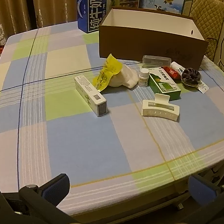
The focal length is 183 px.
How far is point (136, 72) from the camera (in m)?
0.512
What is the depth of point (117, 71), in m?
0.422
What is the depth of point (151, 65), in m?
0.511
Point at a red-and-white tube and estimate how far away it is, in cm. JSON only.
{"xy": [178, 67], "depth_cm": 52.8}
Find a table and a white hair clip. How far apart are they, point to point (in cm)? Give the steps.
Table: pixel (89, 152), depth: about 35.2 cm
White hair clip: pixel (160, 109), depth: about 40.2 cm
Difference across the image: about 17.3 cm
Depth difference = 40.2 - 35.2 = 5.0 cm
Straight-line distance = sqrt(difference across the image^2 + depth difference^2) = sqrt(17.3^2 + 5.0^2) = 18.0 cm
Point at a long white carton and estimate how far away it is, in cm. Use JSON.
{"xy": [91, 96], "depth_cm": 39.7}
